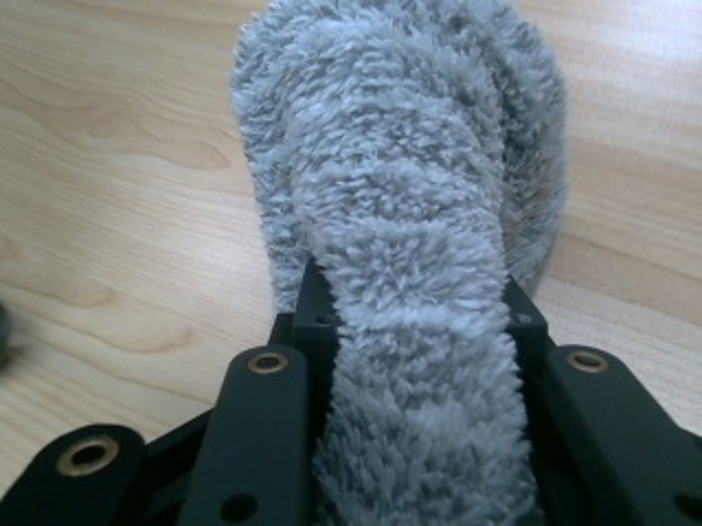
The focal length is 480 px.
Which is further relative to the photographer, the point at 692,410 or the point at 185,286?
the point at 185,286

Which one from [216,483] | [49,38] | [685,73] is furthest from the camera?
[49,38]

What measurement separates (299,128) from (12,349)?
0.14m

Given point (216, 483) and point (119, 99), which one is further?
point (119, 99)

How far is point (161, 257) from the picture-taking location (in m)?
0.16

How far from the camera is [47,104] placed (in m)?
0.20

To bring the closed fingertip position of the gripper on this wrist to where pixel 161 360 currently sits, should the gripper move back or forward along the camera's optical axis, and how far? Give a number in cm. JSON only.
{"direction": "forward", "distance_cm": 3.2}

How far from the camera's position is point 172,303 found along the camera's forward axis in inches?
5.95

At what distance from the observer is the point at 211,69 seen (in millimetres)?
187

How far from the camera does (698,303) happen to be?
0.12 m

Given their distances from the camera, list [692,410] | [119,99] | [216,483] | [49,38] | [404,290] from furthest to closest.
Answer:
1. [49,38]
2. [119,99]
3. [692,410]
4. [404,290]
5. [216,483]

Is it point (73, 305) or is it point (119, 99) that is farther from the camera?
point (119, 99)

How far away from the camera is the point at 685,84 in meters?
0.14

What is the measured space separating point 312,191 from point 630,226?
0.322 feet

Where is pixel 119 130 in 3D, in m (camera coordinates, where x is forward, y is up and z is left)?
(0.185, 0.051, 0.089)

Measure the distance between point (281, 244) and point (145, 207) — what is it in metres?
0.09

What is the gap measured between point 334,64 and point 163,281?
0.10 metres

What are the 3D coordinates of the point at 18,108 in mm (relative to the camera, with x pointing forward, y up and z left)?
(201, 65, 139)

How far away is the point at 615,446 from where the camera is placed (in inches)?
2.10

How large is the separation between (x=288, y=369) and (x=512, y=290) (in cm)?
4.4

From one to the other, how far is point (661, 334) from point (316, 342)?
9.5cm

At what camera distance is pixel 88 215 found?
0.563 feet

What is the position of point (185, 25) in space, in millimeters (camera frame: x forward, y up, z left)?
(200, 100, 69)

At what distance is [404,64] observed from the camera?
0.08 meters

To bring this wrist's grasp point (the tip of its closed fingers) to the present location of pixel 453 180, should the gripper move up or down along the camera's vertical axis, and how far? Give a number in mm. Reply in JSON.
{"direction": "up", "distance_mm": 20}

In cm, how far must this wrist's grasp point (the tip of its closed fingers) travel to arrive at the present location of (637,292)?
6.5

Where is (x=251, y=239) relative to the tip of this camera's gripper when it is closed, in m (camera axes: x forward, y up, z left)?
(0.042, 0.014, 0.043)
